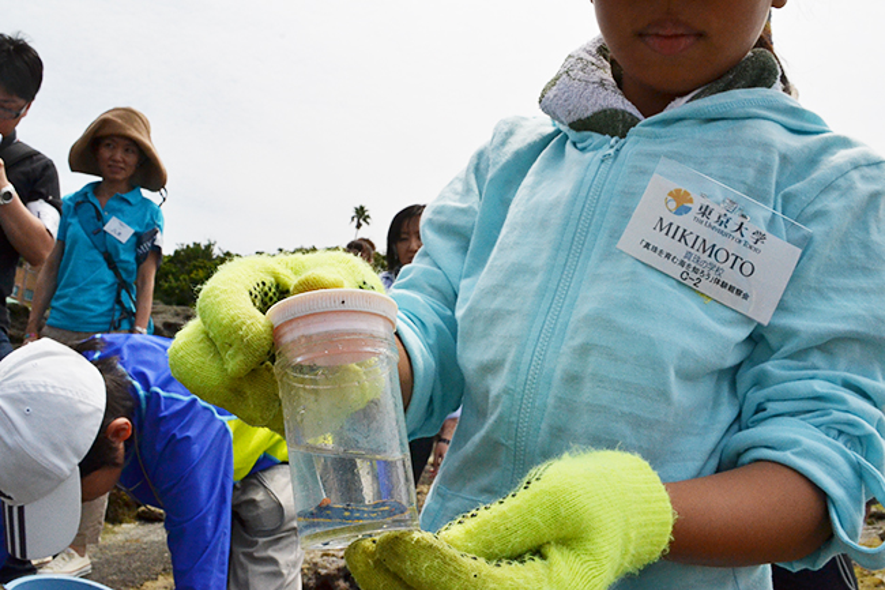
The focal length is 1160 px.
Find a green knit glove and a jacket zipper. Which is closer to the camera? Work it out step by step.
Green knit glove: at (248, 333), depth ≈ 60.3 cm
Jacket zipper: at (557, 312), depth ≈ 66.7 cm
Compare the depths: 60.3 < 66.7
Closer: green knit glove
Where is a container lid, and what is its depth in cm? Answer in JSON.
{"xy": [332, 304], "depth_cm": 58.3}
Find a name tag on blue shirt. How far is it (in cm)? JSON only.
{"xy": [715, 240], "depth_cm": 66.4}
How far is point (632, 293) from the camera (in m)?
0.65
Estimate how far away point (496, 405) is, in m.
0.67
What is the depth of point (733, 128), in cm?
67.2
